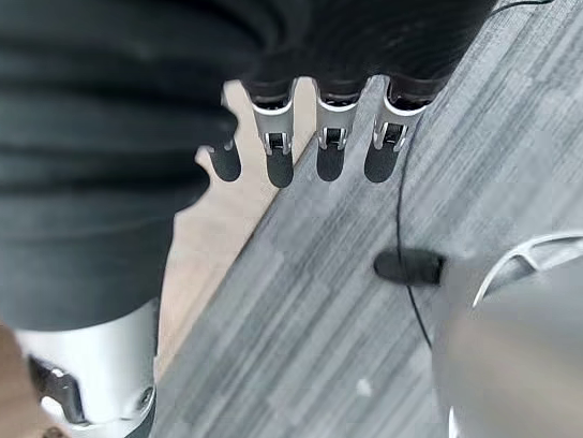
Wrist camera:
By my estimate, the point at (187,143) is 6.1 cm from the camera.
The point at (568,101) is at a depth of 56.9 cm.
Going straight from the point at (569,140) to the point at (404,300) covers 34.5 cm.
